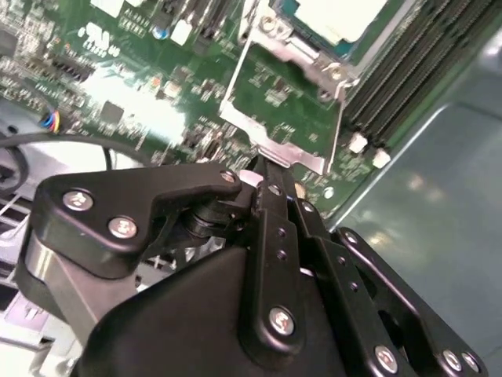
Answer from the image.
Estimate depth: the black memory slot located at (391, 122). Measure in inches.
around 7.7 inches
